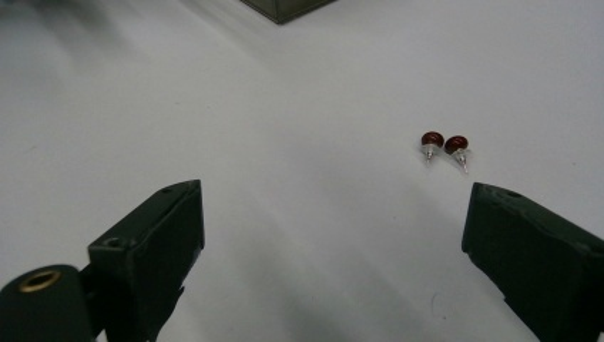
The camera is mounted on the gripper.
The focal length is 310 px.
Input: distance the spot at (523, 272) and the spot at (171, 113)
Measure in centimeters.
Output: 19.5cm
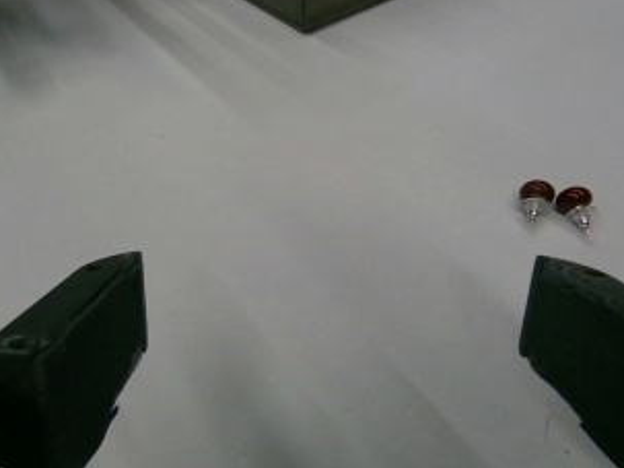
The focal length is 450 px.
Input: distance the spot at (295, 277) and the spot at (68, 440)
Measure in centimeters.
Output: 9.8cm
